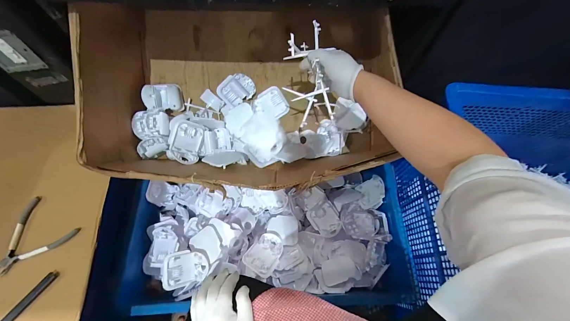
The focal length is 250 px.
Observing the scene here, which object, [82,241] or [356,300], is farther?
[356,300]

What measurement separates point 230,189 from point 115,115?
15.25 inches

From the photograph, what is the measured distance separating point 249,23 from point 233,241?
0.612m

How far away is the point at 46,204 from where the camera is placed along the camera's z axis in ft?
1.773

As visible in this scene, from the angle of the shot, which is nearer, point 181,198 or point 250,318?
point 250,318

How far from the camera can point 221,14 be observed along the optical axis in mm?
675

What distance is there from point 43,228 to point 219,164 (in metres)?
0.392

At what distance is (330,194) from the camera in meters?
0.862

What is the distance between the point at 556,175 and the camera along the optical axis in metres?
0.918

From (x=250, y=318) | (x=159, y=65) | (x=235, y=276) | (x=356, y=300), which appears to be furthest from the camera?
(x=356, y=300)

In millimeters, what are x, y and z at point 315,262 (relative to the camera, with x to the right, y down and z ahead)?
(92, 309, 750)

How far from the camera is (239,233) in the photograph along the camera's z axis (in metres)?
0.706

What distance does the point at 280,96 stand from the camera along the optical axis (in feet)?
2.362

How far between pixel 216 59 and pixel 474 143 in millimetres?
655

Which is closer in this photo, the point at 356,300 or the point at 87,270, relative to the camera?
the point at 87,270

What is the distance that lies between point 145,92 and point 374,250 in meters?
0.768

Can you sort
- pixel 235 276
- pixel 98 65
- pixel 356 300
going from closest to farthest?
pixel 235 276 < pixel 98 65 < pixel 356 300

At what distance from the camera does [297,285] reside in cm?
66.9

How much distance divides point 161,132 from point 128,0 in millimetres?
325

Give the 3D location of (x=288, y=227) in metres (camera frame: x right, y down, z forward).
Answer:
(0.011, 0.204, 0.744)

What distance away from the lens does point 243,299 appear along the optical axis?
417 millimetres

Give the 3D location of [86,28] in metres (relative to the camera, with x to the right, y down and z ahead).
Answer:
(-0.411, -0.272, 0.509)

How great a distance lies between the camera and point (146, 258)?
70.8 centimetres
